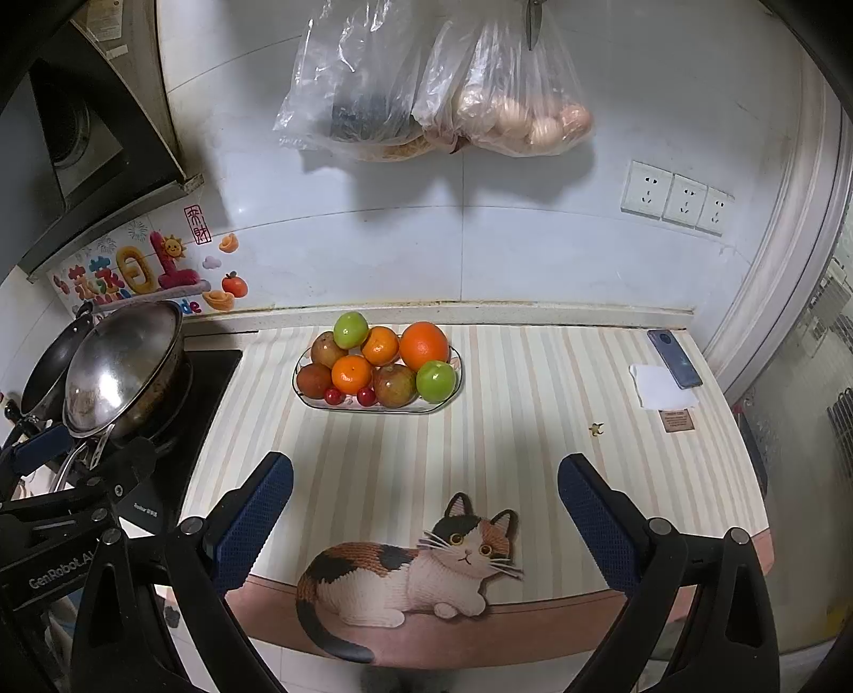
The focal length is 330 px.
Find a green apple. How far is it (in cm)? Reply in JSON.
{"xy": [436, 376], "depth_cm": 45.0}
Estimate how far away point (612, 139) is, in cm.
34.1
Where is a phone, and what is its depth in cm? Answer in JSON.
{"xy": [665, 340], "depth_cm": 56.5}
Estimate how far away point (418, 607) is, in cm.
30.8
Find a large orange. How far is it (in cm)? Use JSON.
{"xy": [421, 343], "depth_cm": 49.2}
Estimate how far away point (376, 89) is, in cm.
24.5
